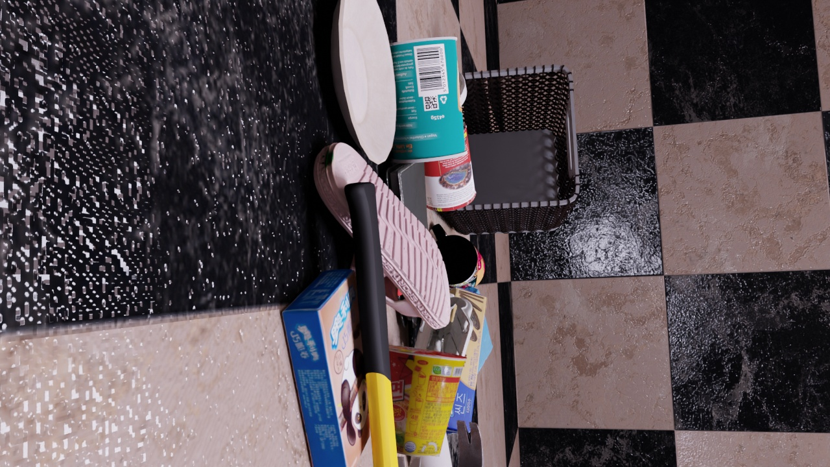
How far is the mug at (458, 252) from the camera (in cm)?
101.5
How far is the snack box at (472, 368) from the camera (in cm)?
88.0
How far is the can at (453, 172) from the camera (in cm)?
91.8
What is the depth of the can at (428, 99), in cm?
76.1
